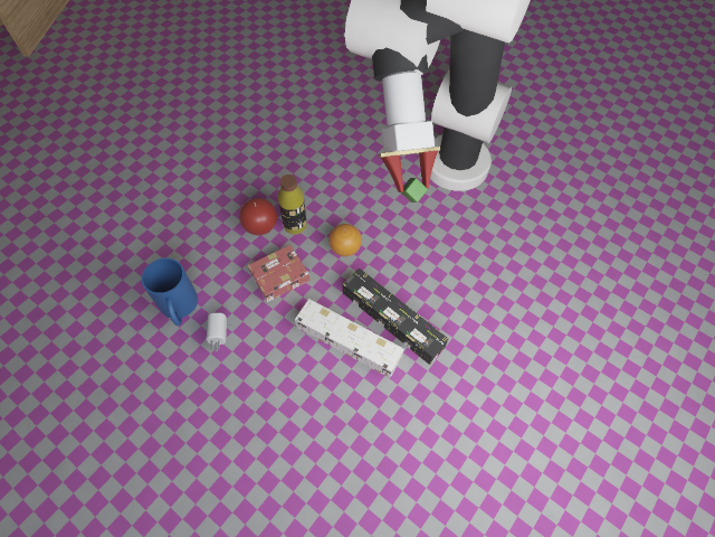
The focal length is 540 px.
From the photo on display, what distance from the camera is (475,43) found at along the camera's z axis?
76.8 centimetres

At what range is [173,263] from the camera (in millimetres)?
945

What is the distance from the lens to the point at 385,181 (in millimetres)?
1154

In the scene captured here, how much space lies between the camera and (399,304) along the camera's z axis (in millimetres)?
960

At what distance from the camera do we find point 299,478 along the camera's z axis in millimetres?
849

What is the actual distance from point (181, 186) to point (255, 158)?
0.556ft

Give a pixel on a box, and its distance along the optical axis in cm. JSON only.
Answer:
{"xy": [349, 338], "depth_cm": 93.0}

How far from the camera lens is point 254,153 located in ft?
3.906

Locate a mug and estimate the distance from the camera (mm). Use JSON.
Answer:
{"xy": [163, 281], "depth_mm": 987}

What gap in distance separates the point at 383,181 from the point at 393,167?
0.338 metres

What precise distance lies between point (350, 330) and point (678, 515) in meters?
0.588

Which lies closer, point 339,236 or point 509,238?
point 339,236

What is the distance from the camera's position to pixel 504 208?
3.677 ft

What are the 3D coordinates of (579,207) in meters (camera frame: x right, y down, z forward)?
(0.466, -0.128, 1.124)

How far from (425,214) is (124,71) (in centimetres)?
83.5

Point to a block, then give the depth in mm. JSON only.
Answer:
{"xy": [413, 190], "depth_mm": 830}

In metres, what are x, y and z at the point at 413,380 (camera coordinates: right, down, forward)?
(0.098, 0.195, 0.931)

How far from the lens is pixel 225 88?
1294 millimetres

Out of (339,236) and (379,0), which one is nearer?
(379,0)

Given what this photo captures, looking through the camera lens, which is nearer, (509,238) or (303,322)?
(303,322)
